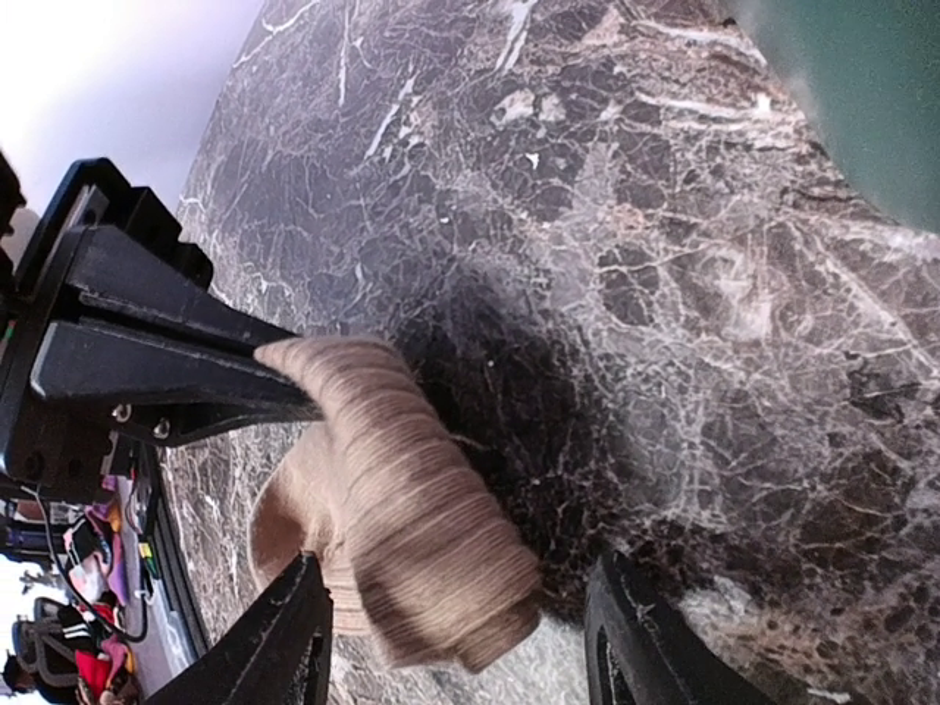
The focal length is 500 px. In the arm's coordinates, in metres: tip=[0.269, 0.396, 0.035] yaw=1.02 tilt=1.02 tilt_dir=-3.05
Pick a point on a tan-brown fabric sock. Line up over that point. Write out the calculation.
Tan-brown fabric sock: pixel (429, 572)
Where the gripper would land: (457, 607)
Gap right in the image ≈ 0.000 m
Gap up in the image ≈ 0.008 m
Image right, in the arm's axes = (cos(yaw), sin(yaw)) = (cos(1.02), sin(1.02)) = (0.523, 0.852)
Image up, in the arm's axes = (-sin(yaw), cos(yaw)) = (-0.852, 0.523)
Move = gap right × image right + gap up × image up = 0.000 × (0.523, 0.852) + 0.008 × (-0.852, 0.523) = (-0.007, 0.004) m
New position = tip + move = (0.269, 0.396) + (-0.007, 0.004) = (0.262, 0.400) m
Distance to move = √((-0.007)² + 0.004²) = 0.008 m
Lined up already (within 0.02 m)? 0.008 < 0.02, so yes
